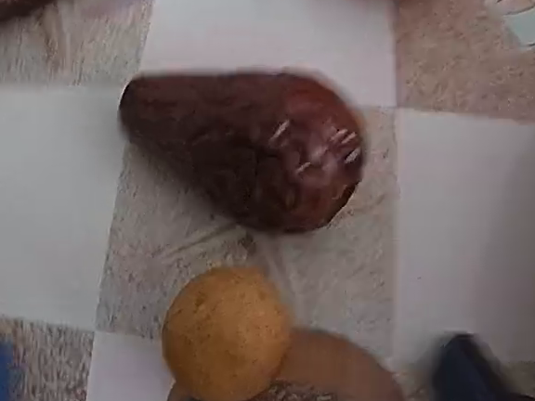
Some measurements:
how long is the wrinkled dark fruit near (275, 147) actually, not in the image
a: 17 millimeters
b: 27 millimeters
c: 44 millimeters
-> c
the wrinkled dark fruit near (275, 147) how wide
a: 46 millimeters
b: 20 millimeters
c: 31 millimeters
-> c
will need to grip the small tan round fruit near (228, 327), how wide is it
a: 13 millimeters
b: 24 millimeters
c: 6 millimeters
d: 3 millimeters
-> b
